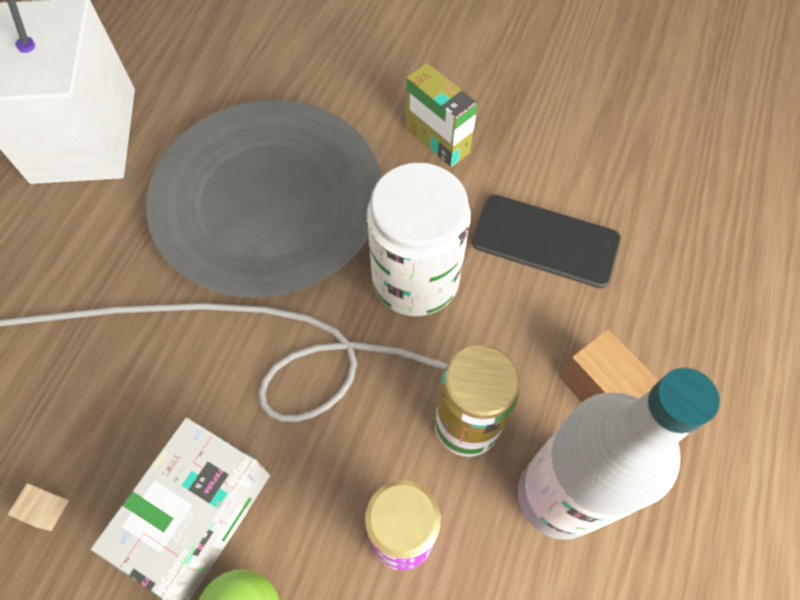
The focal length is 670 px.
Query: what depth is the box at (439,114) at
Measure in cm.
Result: 70.6 cm
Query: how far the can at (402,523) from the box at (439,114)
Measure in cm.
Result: 42.5 cm
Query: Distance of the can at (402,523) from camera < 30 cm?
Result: No
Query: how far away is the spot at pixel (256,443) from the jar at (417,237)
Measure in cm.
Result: 24.9 cm
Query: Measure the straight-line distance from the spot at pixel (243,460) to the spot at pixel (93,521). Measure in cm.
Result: 16.5 cm
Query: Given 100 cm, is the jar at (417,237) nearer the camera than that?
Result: Yes
